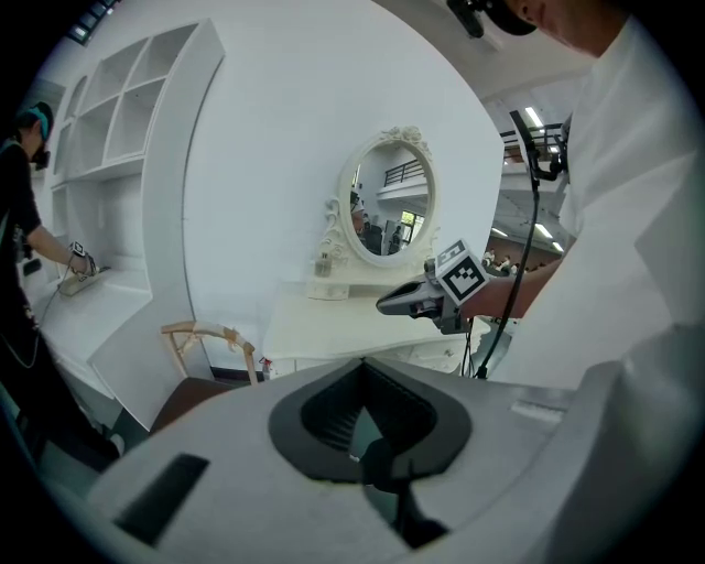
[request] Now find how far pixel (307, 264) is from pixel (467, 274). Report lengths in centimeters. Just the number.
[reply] 76.0
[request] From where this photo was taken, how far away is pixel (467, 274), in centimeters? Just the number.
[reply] 22.1
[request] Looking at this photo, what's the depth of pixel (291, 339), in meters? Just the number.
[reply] 0.481
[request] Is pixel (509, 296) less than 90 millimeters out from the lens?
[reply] no
